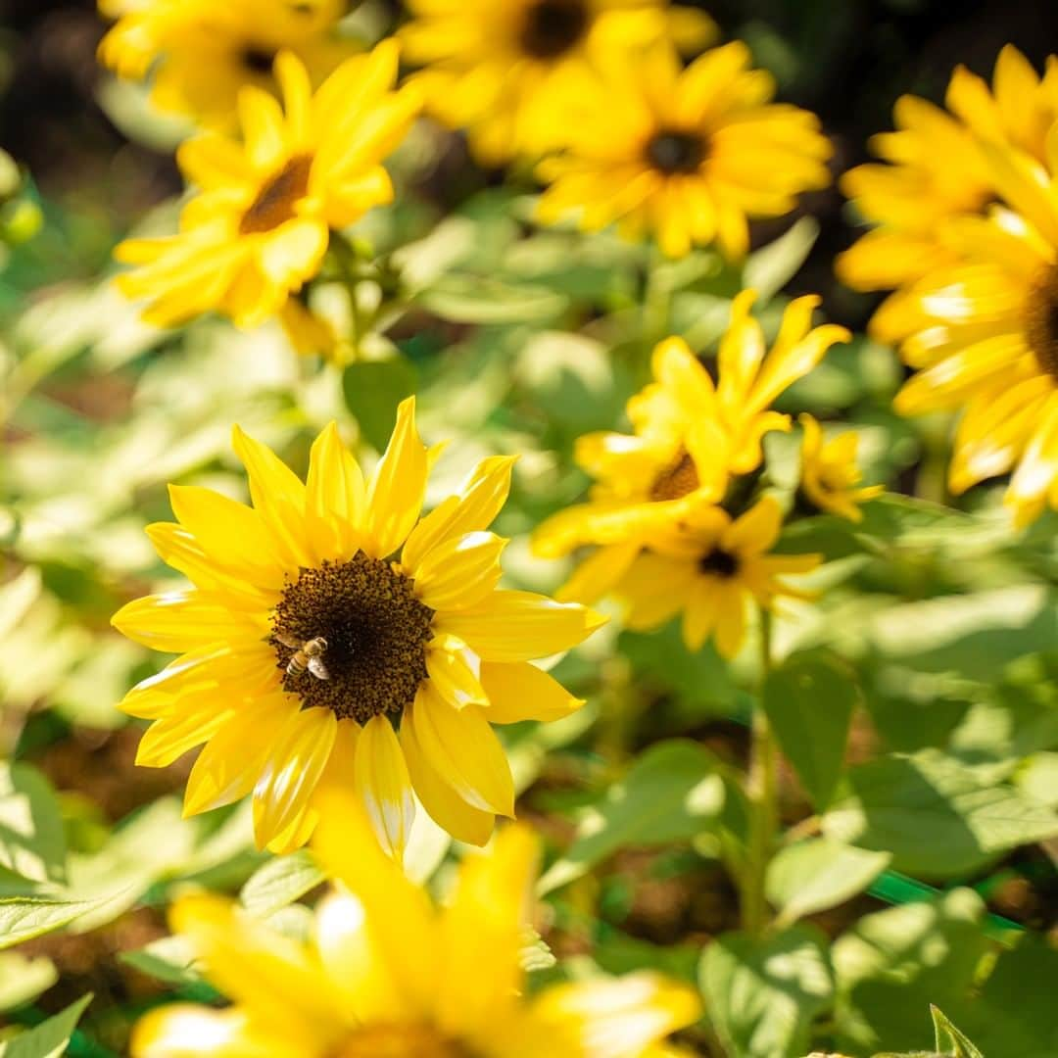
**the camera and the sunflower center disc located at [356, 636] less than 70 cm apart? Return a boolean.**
true

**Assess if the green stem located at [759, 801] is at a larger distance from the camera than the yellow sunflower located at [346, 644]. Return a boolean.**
true

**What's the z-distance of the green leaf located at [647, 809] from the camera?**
approx. 50.1 cm

